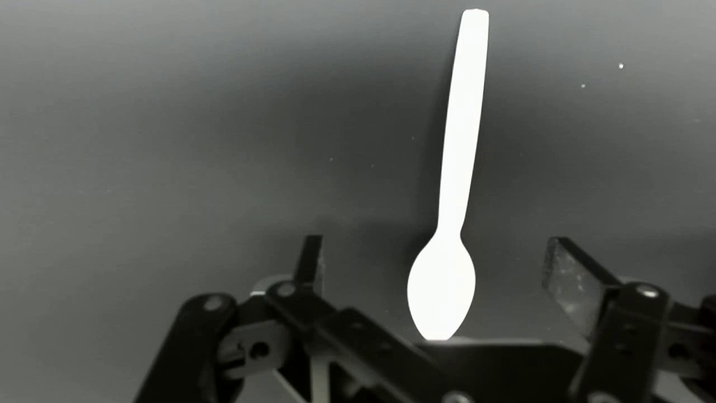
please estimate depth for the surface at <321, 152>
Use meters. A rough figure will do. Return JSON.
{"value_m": 0.18}
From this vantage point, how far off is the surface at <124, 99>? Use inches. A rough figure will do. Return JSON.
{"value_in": 7}
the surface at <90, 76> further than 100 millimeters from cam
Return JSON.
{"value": true}
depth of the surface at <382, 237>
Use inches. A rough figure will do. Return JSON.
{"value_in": 8}
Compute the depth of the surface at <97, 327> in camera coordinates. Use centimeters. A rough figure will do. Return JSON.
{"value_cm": 22}
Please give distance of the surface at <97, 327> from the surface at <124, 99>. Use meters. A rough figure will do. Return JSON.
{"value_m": 0.13}
